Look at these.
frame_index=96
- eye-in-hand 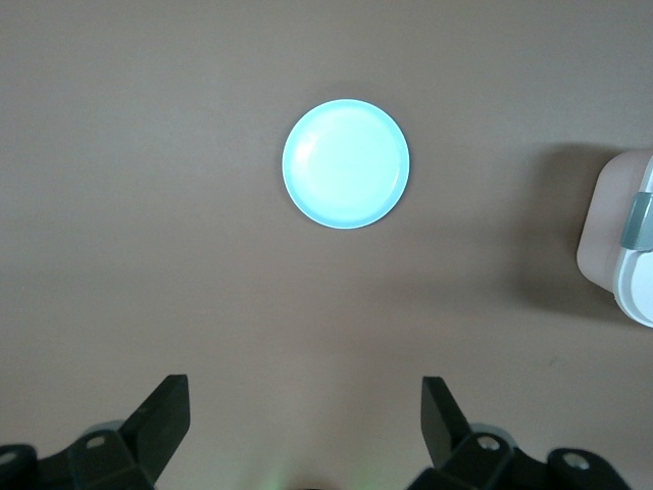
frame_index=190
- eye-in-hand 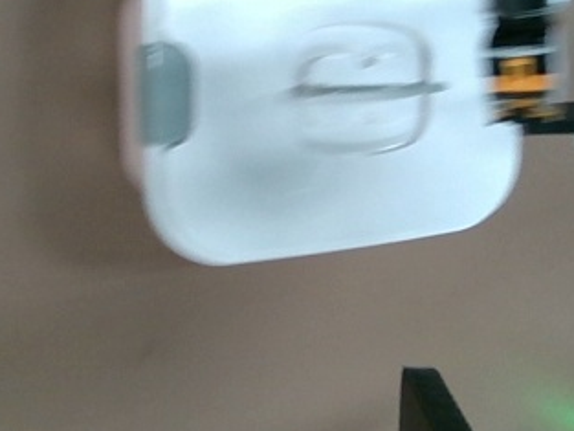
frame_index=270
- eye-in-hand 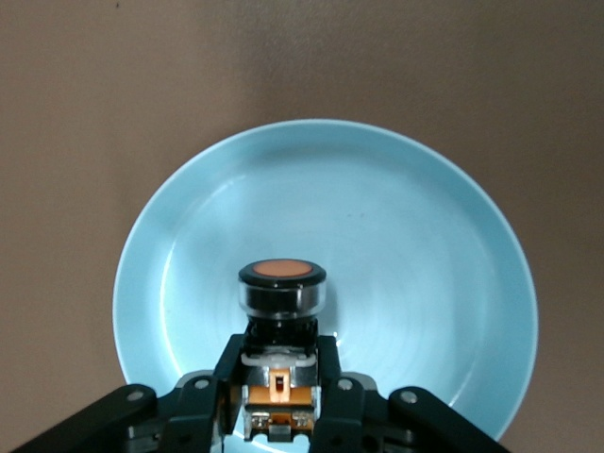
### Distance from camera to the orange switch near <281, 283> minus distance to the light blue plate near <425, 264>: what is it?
-2.7 cm

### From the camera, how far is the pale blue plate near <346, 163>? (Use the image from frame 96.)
58.3 cm

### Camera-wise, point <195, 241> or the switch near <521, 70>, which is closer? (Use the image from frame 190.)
the switch near <521, 70>

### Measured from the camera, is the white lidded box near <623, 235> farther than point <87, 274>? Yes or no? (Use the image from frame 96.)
no

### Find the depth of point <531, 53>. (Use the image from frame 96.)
55.0 cm

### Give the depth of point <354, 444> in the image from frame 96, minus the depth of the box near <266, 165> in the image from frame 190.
18.7 cm

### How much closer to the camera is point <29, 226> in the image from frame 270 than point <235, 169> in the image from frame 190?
29.4 cm

